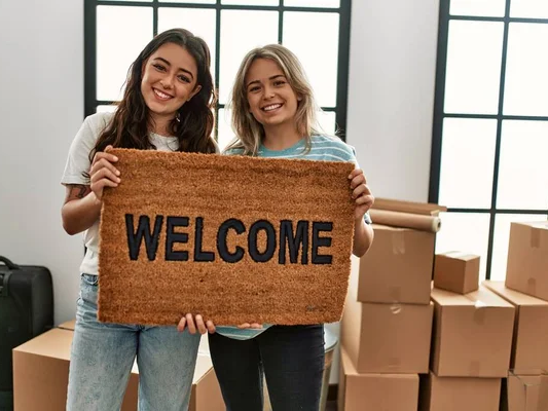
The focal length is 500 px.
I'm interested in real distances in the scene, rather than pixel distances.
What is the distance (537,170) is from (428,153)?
56 centimetres

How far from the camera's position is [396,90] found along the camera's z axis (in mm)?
2267

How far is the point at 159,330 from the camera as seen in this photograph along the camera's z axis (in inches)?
48.3

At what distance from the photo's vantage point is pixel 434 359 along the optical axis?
202cm

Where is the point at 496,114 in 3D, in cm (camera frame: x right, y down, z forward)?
(104, -43, 237)

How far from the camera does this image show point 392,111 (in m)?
2.28

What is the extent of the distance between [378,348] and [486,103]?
1.25 metres

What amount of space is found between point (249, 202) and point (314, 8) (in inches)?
57.0

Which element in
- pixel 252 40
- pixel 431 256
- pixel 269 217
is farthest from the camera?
pixel 252 40

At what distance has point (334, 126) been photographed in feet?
7.55

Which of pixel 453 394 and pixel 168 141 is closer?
pixel 168 141

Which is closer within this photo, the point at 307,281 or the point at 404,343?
the point at 307,281

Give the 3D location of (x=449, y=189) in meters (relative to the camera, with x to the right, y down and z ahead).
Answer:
(0.83, -0.08, 2.38)

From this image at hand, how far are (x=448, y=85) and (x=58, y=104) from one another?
69.7 inches

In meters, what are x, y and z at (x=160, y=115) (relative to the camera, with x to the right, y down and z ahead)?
(-0.29, -0.23, 1.28)

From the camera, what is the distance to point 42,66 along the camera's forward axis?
87.1 inches

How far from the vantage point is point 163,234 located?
3.68 feet

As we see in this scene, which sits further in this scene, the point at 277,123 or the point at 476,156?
the point at 476,156

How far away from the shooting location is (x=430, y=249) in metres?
1.92

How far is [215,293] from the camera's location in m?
1.15

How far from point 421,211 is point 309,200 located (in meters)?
0.89

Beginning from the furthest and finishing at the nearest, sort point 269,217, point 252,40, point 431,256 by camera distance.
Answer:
point 252,40 → point 431,256 → point 269,217

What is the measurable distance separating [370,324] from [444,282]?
1.31ft
